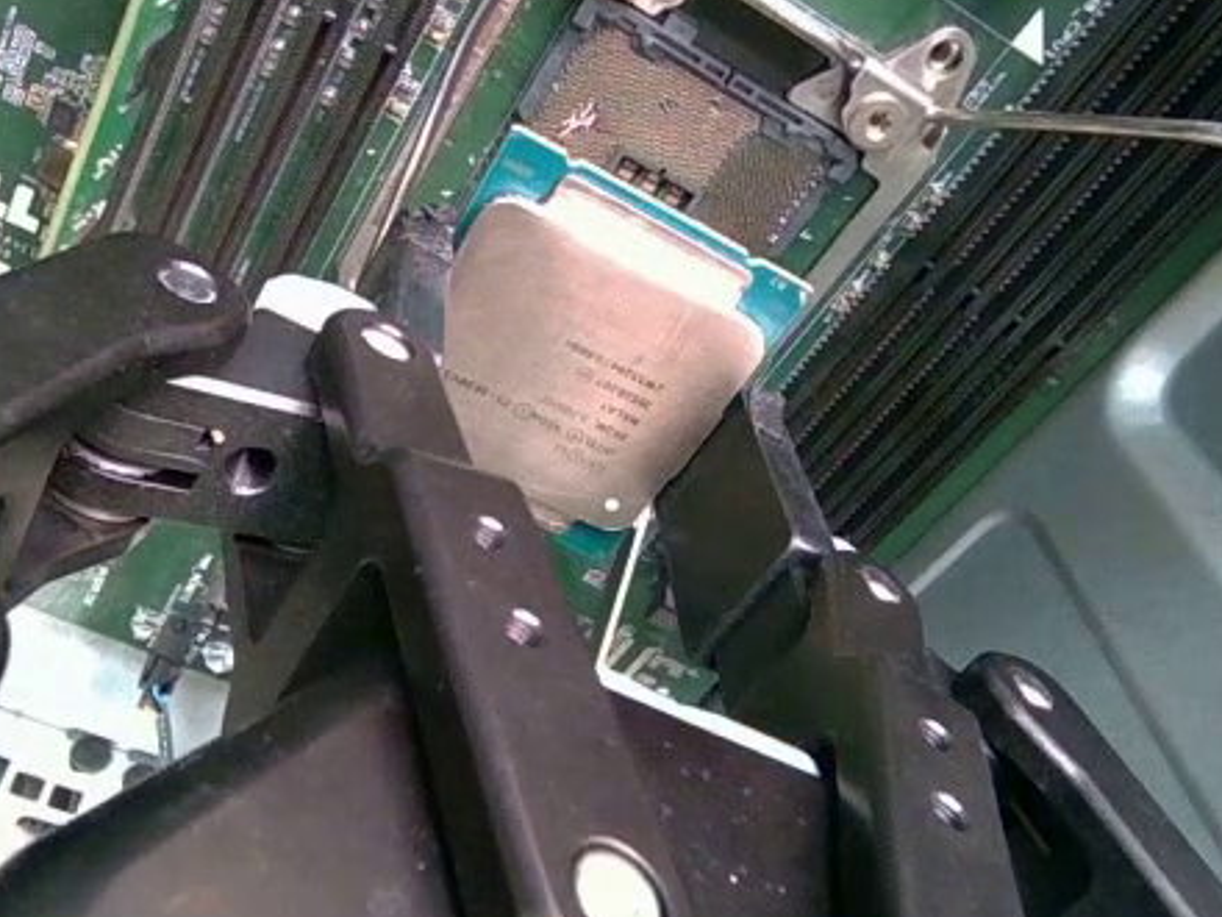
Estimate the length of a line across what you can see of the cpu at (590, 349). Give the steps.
True span ≈ 4.2 cm
Edges: (451, 273), (717, 419)
Apparent span = √((717 − 451)² + (419 − 273)²) = 303 px
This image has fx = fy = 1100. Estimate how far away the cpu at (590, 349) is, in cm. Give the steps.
Distance from the camera = focal length × true span / apparent span = 1100 × 4.2 / 303 = 15.2 cm
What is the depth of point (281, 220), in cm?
18.4
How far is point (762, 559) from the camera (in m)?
0.128
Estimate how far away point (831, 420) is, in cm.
20.5
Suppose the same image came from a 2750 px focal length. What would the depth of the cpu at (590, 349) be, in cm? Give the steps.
Distance from the camera = focal length × true span / apparent span = 2750 × 4.2 / 303 = 38.1 cm
